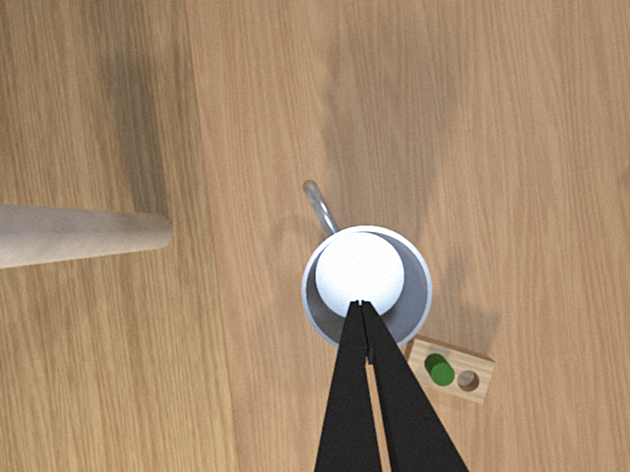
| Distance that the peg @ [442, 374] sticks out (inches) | 0.7 inches |
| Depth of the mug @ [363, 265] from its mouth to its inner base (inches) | 2.5 inches |
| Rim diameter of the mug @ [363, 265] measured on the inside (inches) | 2.9 inches |
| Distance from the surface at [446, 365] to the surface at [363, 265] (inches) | 3.5 inches |
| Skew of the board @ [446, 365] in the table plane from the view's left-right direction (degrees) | 16° |
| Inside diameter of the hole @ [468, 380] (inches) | 0.6 inches |
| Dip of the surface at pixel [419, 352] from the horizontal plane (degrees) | 0° |
